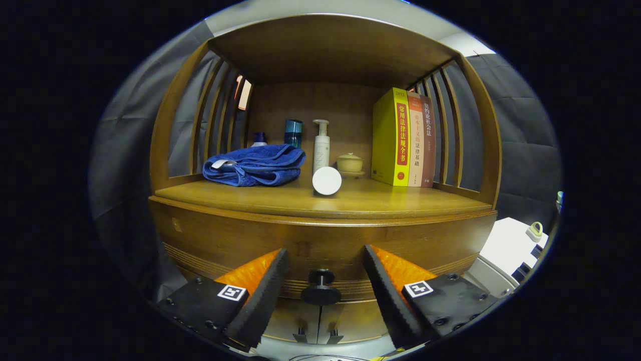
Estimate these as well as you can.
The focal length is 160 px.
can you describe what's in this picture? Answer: a wide fisheye view of a wooden cabinet with a blue towel, a white pump bottle, a small lidded pot and some thick books on its shelf, with two orange and black gripper fingers in front.
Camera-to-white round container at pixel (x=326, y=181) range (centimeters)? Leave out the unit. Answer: 22.6
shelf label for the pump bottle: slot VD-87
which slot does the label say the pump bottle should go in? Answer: slot VD-87
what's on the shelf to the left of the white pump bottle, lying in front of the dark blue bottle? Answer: a blue towel
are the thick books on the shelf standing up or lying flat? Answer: they're standing upright.
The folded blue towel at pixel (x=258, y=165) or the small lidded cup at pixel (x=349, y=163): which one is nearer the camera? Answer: folded blue towel
